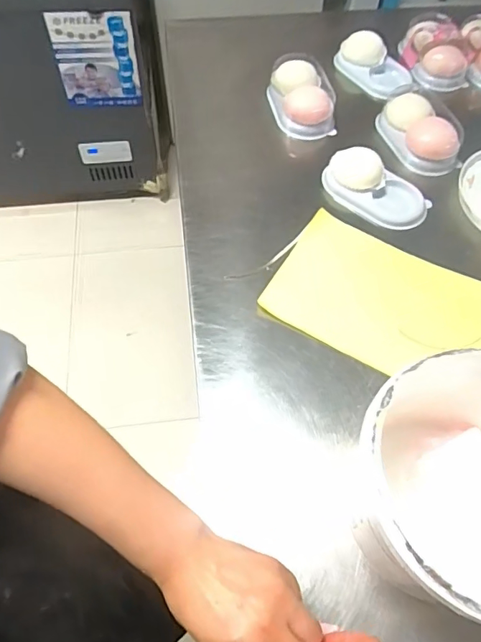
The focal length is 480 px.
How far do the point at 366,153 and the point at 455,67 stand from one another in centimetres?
28.0

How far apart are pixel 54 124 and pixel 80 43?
311mm

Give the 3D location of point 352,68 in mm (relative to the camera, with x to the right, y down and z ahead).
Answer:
(174, -392, 753)

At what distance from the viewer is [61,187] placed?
158.0 centimetres

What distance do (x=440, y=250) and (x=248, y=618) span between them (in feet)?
1.639

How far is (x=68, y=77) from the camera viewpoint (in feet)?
4.097

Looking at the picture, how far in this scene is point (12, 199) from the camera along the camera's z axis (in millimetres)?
1588

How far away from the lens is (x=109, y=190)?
62.19 inches

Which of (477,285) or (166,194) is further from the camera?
(166,194)

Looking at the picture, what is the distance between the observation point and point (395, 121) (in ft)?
2.239

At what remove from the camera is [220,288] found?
567 mm

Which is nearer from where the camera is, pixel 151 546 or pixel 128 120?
pixel 151 546

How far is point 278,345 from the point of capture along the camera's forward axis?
54.8 cm

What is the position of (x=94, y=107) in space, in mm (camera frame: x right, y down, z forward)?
(-405, -592, 1344)

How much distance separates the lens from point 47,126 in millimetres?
1401

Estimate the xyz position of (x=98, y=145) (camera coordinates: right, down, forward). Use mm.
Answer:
(-425, -526, 1451)

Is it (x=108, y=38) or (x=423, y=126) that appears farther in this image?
(x=108, y=38)

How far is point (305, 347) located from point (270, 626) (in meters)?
0.297

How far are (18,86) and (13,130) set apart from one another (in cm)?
15.6

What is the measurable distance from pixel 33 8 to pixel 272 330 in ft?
3.322

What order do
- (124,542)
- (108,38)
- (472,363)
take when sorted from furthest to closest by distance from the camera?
1. (108,38)
2. (472,363)
3. (124,542)

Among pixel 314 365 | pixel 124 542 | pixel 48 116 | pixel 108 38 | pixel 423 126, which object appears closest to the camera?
pixel 124 542

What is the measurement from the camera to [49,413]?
0.311 metres
